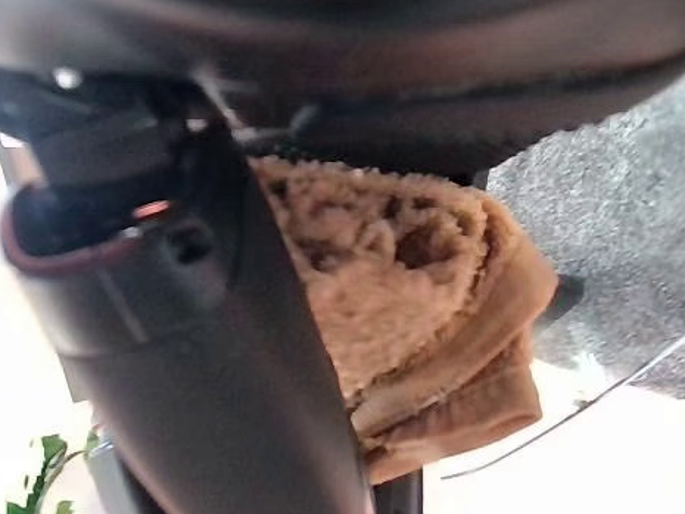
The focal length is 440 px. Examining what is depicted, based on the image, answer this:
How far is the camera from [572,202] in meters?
0.59

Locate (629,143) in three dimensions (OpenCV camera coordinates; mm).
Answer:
(323, -127, 529)

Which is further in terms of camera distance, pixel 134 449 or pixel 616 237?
pixel 616 237

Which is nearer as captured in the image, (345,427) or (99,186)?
(99,186)

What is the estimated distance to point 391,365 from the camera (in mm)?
99

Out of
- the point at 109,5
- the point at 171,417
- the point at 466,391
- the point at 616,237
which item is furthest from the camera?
the point at 616,237

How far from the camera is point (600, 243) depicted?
0.57 m

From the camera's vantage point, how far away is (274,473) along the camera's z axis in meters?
0.07

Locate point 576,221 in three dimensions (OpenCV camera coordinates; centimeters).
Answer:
(29.7, -4.4, 58.7)

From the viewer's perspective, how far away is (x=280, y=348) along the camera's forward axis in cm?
6.6

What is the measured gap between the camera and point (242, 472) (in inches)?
2.77

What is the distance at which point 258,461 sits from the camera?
70 mm

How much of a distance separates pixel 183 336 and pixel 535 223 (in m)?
0.64

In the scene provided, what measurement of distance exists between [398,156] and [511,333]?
0.159ft

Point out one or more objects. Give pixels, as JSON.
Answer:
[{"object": "cloth", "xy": [416, 298]}]

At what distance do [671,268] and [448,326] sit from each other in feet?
1.77

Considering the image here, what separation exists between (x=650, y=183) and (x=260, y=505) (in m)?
0.58

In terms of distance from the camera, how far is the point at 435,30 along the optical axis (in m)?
0.05
